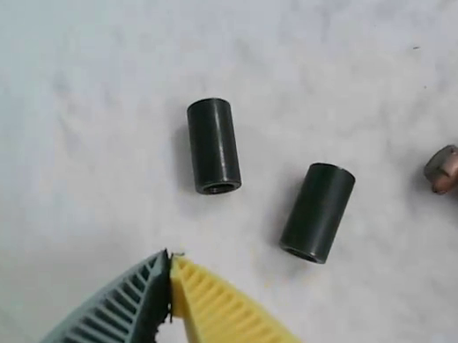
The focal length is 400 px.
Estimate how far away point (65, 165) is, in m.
0.175
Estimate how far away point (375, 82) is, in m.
0.172
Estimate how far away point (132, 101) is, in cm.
18.0
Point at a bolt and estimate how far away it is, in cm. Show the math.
Position in the image: (449, 168)
Endpoints: (449, 145), (449, 191)
Span in the image = 191 - 145 = 46 px
True span ≈ 1.8 cm
Distance = focal length · true span / span in the image = 400 · 1.8 / 46 = 15.7 cm
